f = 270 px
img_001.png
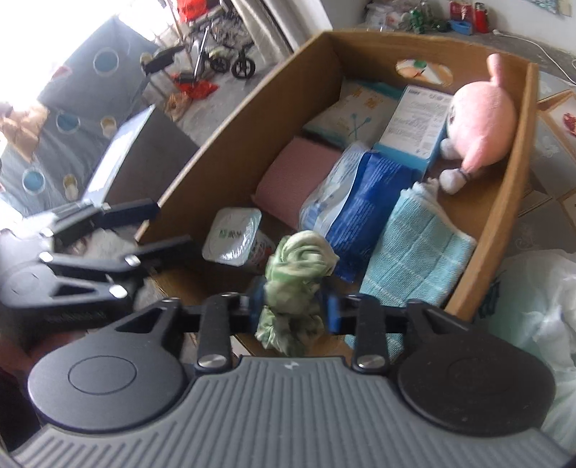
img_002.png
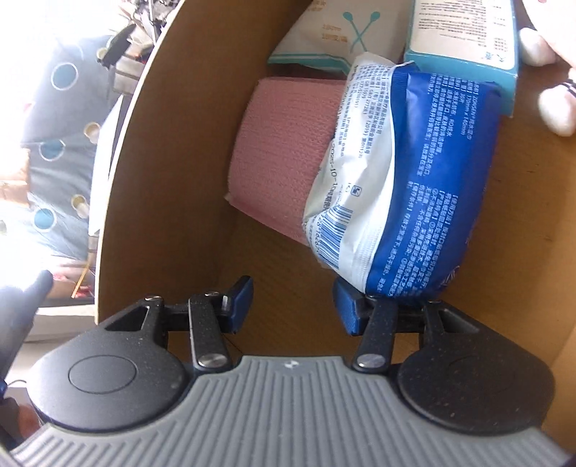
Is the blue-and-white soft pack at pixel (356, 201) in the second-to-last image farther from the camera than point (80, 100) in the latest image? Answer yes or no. no
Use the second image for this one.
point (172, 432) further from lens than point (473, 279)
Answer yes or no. no
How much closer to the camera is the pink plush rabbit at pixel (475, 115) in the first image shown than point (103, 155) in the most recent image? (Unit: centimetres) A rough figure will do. 80 cm
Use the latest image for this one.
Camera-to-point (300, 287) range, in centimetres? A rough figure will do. 18 cm
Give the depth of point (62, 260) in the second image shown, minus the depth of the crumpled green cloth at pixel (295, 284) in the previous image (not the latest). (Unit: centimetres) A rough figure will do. 167 cm
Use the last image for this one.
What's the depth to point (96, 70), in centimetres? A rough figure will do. 160 cm
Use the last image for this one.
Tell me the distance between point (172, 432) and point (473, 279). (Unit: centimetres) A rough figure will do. 15 cm
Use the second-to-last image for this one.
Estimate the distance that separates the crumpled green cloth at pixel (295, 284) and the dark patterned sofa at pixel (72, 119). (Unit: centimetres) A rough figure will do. 263 cm
